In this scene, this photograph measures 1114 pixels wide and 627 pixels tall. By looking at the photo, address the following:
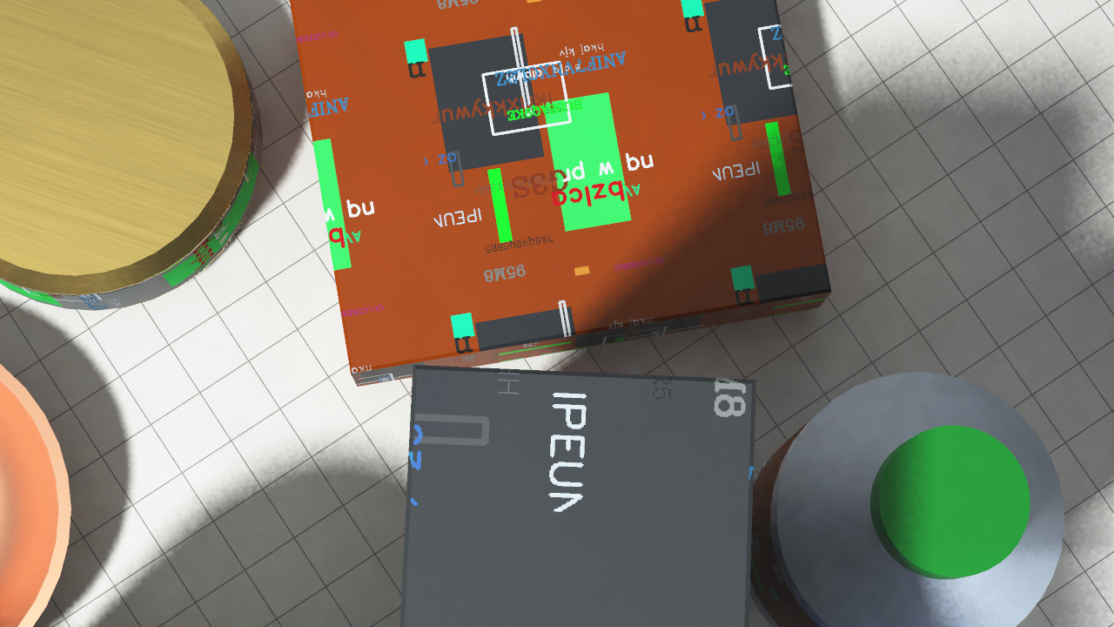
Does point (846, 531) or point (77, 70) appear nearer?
point (846, 531)

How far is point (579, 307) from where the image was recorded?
0.633 meters

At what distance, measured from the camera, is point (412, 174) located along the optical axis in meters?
0.637

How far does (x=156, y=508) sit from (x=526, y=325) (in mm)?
106

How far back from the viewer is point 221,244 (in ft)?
2.138

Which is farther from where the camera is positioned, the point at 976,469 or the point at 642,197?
the point at 642,197

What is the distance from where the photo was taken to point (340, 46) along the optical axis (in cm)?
64.1

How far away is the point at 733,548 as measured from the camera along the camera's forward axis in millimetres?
436

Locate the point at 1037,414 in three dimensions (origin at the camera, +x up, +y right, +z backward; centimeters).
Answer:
(-2.6, 12.2, -66.0)

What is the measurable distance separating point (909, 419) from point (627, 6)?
0.152m

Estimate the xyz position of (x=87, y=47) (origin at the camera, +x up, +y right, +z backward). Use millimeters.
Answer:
(65, -114, -634)

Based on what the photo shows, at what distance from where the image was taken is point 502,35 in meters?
0.642

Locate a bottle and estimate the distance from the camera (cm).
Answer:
(907, 511), 51.4 cm

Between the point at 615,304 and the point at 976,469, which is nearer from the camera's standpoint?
the point at 976,469

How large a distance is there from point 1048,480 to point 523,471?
0.160m

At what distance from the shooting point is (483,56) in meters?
0.642

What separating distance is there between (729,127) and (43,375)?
18.4cm

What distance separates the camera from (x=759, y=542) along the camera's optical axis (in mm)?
597
